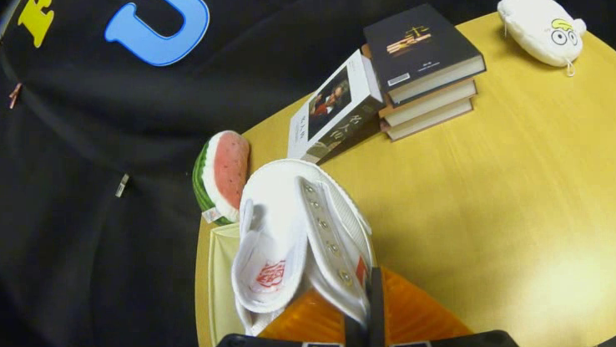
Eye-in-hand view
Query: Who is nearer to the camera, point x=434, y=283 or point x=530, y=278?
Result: Point x=530, y=278
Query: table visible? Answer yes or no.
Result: Yes
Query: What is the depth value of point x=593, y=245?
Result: 18.2 cm
